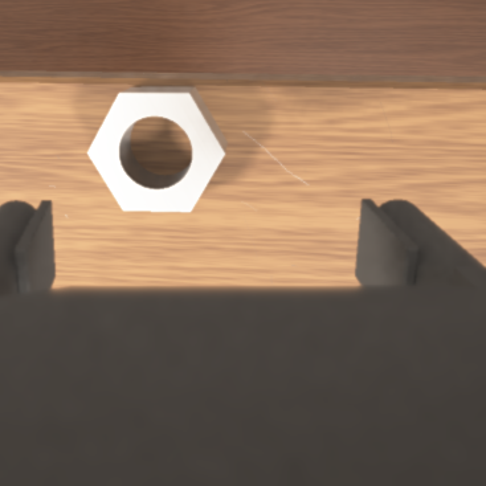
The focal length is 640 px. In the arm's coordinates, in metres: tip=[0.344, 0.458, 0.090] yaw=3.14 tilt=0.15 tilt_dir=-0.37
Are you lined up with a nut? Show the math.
Nut: pixel (146, 183)
Where the gripper would land: (221, 167)
Gap right in the picture ≈ -0.024 m
Gap up in the picture ≈ -0.003 m
Picture right, in the arm's axes = (cos(yaw), sin(yaw)) = (cos(3.14), sin(3.14)) = (-1.000, 0.002)
Picture up, in the arm's axes = (-sin(yaw), cos(yaw)) = (-0.002, -1.000)
Move = gap right × picture right + gap up × picture up = -0.024 × (-1.000, 0.002) + (-0.003) × (-0.002, -1.000) = (0.024, 0.003) m
New position = tip + move = (0.344, 0.458) + (0.024, 0.003) = (0.368, 0.461) m
Distance to move = √(0.024² + 0.003²) = 0.024 m
Lined up (within 0.02 m)? 0.024 ≥ 0.02, so no
